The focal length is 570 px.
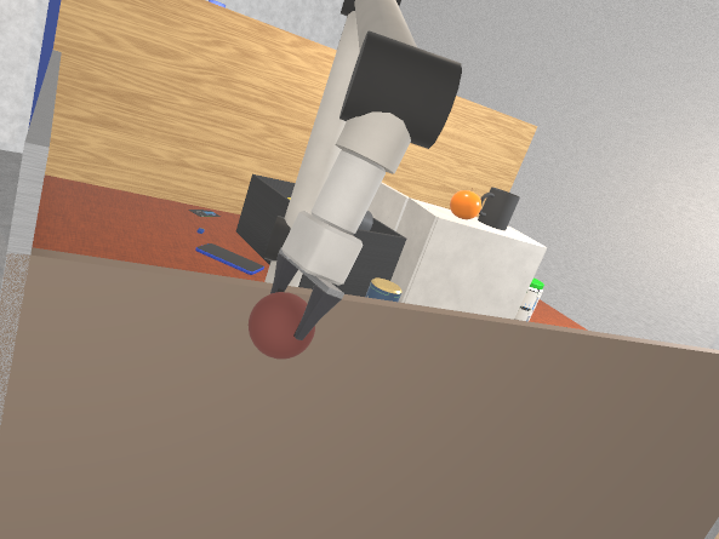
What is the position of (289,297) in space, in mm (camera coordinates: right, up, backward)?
(-68, -27, -545)

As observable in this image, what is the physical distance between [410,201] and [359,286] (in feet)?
0.912

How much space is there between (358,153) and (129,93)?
1248 millimetres

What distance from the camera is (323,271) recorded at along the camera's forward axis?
521mm

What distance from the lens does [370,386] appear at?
2.583ft

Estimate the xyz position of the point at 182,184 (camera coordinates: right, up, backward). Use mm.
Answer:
(-537, 258, -1682)

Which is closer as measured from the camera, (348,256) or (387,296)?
(348,256)

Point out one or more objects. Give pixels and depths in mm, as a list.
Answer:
- phone (229, 258): 1316 mm
- mug (497, 208): 1483 mm
- ball (278, 325): 527 mm

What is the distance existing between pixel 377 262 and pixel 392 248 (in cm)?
4.9

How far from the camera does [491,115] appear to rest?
6.801ft

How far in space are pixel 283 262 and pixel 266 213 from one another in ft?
2.883

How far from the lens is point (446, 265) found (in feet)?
4.606

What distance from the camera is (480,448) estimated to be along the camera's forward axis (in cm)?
95.2

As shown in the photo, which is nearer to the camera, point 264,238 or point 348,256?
point 348,256

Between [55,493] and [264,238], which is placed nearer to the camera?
[55,493]

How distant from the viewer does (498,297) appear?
4.870 ft

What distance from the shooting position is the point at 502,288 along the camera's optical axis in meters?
1.477

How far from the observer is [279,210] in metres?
1.382
